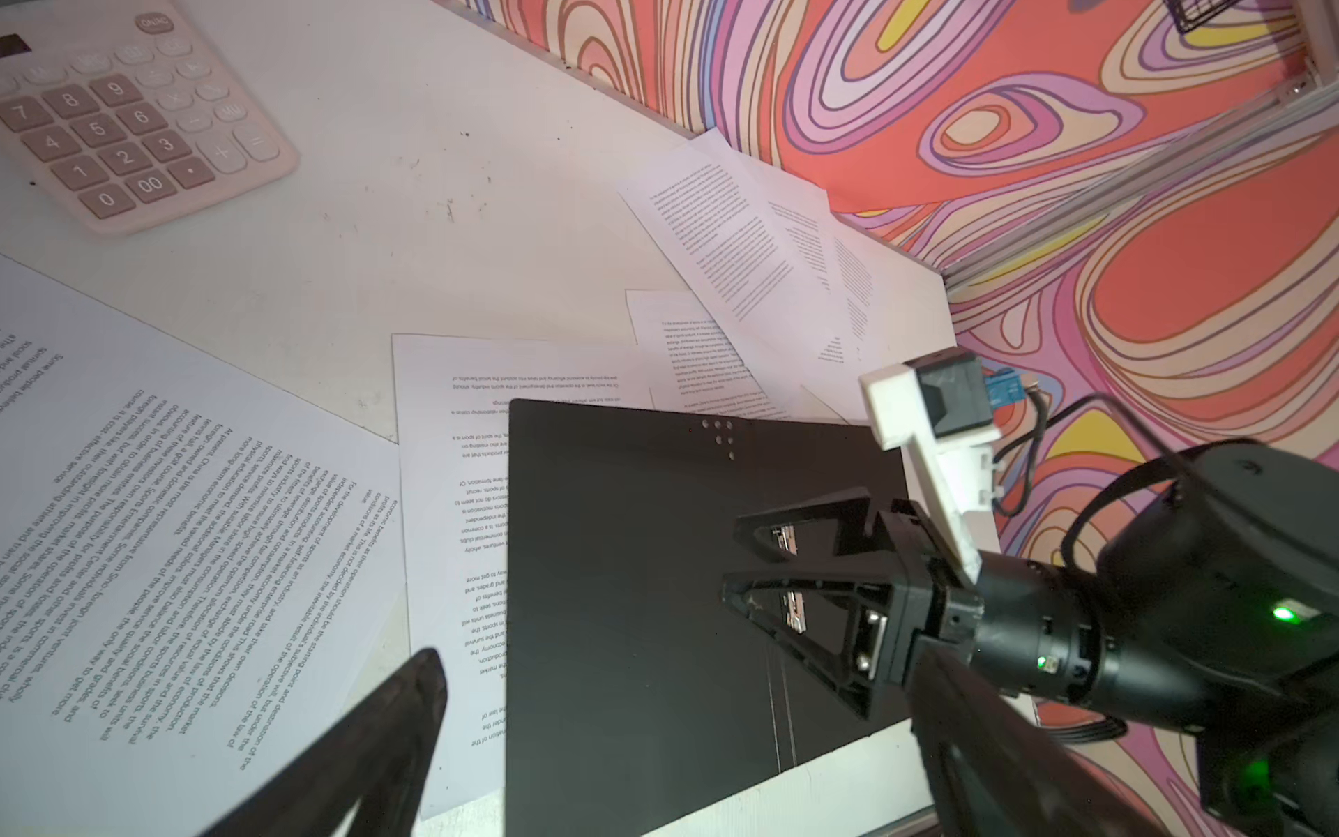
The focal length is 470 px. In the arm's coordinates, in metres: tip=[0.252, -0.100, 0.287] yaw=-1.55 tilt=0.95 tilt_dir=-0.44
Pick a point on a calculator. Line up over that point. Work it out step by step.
Calculator: at (137, 129)
Going straight down, the gripper lands at: (448, 623)
Gap right in the picture ~ -0.216 m
Gap up in the picture ~ 0.267 m
Picture right, in the arm's axes = (cos(yaw), sin(yaw)) = (cos(-1.55), sin(-1.55)) = (0.021, -1.000)
Picture up, in the arm's axes = (-sin(yaw), cos(yaw)) = (1.000, 0.021)
Move = gap right * picture right + gap up * picture up = -0.216 * (0.021, -1.000) + 0.267 * (1.000, 0.021) = (0.262, 0.222) m
New position = tip + move = (0.252, -0.100) + (0.262, 0.222) = (0.514, 0.122) m
Length of the move = sqrt(0.262**2 + 0.222**2) = 0.343 m
Lined up before moving (within 0.02 m)? 0.343 >= 0.02, so no
